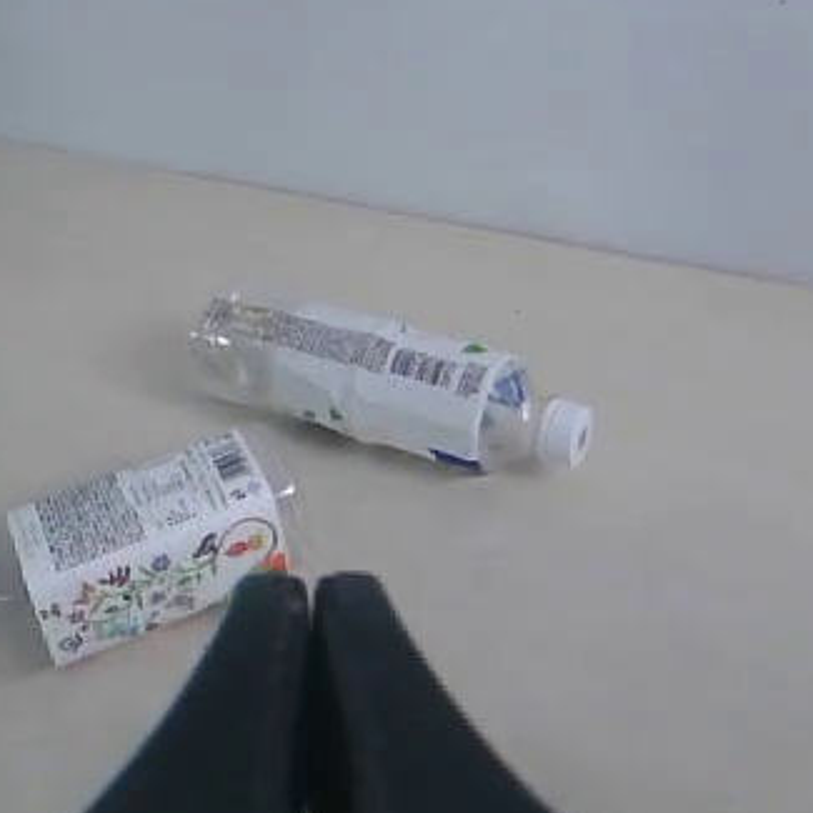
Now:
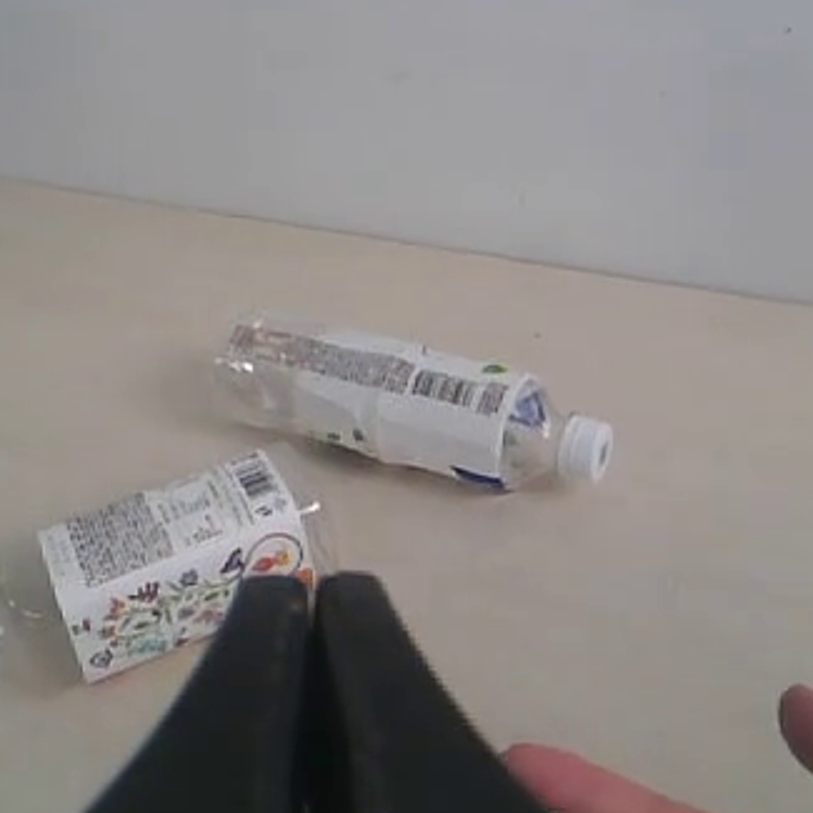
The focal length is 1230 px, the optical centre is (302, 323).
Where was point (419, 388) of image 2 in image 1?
[397, 368]
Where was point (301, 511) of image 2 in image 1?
[276, 495]
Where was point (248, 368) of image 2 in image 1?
[224, 343]
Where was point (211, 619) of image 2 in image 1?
[183, 604]
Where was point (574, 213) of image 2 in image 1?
[557, 186]
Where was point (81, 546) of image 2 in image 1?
[51, 528]
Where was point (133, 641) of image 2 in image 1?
[104, 625]
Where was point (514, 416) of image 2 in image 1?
[493, 396]
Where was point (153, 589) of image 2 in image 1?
[124, 573]
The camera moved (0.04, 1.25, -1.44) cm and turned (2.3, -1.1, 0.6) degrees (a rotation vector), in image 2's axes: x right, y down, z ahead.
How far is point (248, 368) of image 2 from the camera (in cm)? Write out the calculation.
In image 1: (224, 343)
Lens distortion: small
Corrected for the turn = (224, 343) rotated by (-2.3, 1.1, -0.6) degrees = (248, 393)
Shift in y = 393 - 368 = 25 px
Pixels from centre = 393 - 323 = 70 px
Depth = (focal length * move down - pixels from centre * move ahead) / shift = (1230 * 1.25 - 70 * (-1.44)) / 25 = (1537.5 - (-100.8)) / 25 = 1638.3 / 25 = 65.5 cm
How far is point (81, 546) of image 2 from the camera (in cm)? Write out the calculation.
In image 1: (51, 528)
Lens distortion: small
Corrected for the turn = (51, 528) rotated by (-2.3, 1.1, -0.6) degrees = (76, 581)
Shift in y = 581 - 546 = 35 px
Pixels from centre = 581 - 323 = 258 px
Depth = (focal length * move down - pixels from centre * move ahead) / shift = (1230 * 1.25 - 258 * (-1.44)) / 35 = (1537.5 - (-371.52)) / 35 = 1909.02 / 35 = 54.5 cm
